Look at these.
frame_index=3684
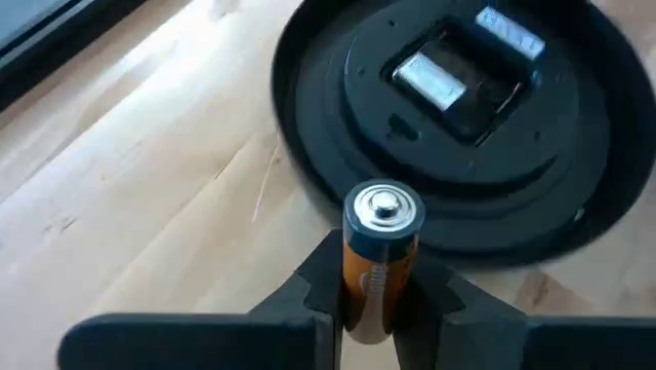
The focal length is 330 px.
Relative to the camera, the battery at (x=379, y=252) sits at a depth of 6 cm.
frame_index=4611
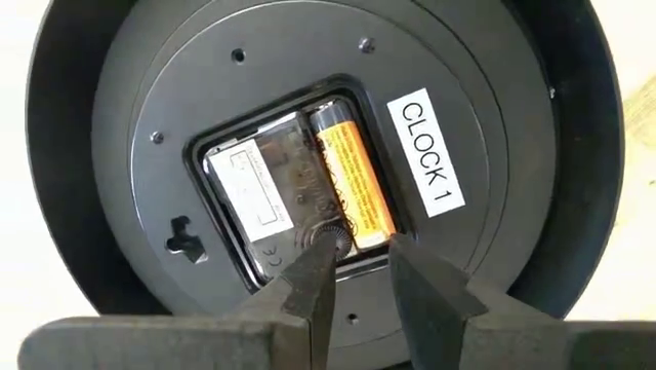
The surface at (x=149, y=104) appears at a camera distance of 11 cm.
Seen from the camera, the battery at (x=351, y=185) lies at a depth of 10 cm.
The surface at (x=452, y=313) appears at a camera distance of 6 cm.
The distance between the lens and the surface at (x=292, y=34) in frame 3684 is 21 cm.
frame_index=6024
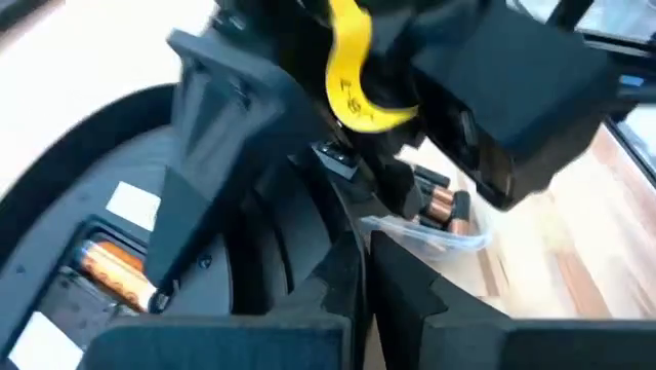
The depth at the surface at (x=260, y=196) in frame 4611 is 11 cm.
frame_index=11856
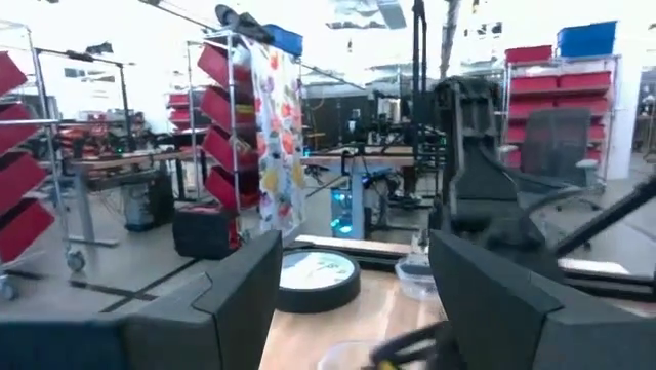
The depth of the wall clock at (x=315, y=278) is 64 cm.
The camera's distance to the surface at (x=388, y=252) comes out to 78 cm.
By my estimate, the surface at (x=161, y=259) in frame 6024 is 12 cm from the camera.
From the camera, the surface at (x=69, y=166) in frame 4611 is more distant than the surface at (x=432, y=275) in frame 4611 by 4 cm.
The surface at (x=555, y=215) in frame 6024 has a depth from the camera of 31 cm.
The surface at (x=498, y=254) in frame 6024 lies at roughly 27 cm from the camera.
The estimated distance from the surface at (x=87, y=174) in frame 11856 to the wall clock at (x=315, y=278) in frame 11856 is 359 cm.
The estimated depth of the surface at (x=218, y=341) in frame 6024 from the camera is 3 cm.
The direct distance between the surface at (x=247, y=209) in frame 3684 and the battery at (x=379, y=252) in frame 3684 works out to 14 cm.
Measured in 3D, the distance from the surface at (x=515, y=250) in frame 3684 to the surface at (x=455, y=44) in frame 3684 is 12 cm.
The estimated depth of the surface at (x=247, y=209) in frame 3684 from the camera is 19 cm.
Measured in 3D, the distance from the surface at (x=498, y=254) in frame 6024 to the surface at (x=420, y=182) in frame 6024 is 9 cm.
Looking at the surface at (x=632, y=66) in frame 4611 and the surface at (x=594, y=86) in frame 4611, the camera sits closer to the surface at (x=594, y=86) in frame 4611.
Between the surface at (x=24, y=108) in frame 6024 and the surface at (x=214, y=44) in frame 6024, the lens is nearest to the surface at (x=214, y=44) in frame 6024.
